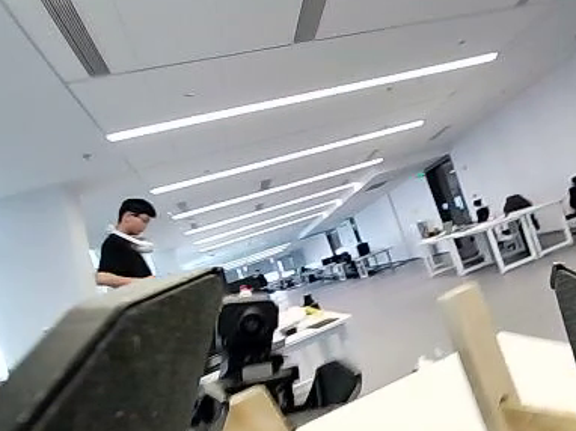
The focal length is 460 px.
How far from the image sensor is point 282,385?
0.303m

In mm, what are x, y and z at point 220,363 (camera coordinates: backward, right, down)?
(-312, -44, 100)

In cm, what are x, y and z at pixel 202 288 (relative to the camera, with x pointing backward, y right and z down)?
(-9.3, -1.6, 1.4)

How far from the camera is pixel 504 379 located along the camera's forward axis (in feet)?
0.900

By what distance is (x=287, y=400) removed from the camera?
0.295 metres

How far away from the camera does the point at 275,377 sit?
1.000ft

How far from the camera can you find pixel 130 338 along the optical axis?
71mm

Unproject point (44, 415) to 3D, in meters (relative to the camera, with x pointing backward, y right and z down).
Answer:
(-0.059, -0.028, 0.024)

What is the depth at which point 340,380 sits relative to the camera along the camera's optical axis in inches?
9.99

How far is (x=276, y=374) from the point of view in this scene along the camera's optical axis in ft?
1.008

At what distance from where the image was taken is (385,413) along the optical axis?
29.65 inches

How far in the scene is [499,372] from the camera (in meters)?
0.275
